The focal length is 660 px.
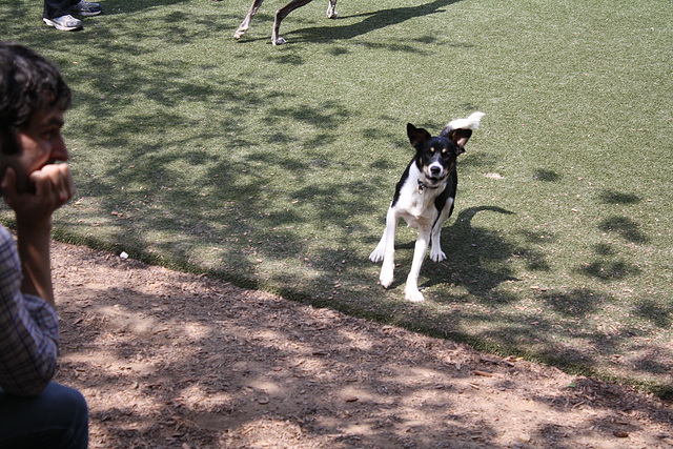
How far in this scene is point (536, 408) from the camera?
12.1 ft

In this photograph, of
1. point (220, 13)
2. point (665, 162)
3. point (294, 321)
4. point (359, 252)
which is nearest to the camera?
point (294, 321)

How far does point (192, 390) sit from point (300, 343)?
83 centimetres

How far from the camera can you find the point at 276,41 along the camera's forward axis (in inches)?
381

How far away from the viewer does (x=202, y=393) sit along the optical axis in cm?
357

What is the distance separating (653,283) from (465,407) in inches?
90.3

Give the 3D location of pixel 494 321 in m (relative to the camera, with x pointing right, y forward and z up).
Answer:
(1.09, 4.54, -0.67)

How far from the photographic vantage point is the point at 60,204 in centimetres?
180

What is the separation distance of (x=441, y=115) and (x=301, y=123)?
1650 mm

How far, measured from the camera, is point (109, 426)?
3273 mm

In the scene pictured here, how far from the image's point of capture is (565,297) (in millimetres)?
4871

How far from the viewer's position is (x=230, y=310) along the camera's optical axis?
452 centimetres

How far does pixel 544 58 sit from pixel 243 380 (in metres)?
7.37

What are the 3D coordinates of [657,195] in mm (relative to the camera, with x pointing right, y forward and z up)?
(3076, 6316, 282)

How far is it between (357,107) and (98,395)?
5.25m

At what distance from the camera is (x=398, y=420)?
3.44 meters

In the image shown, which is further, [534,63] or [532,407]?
[534,63]

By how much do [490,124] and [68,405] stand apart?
650 centimetres

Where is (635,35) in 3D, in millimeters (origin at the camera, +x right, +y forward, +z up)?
(4585, 10109, 2901)

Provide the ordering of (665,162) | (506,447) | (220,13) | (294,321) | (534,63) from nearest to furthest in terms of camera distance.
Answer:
1. (506,447)
2. (294,321)
3. (665,162)
4. (534,63)
5. (220,13)

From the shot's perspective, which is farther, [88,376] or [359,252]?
[359,252]

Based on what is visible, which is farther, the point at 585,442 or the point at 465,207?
the point at 465,207

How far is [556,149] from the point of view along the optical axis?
7125 millimetres
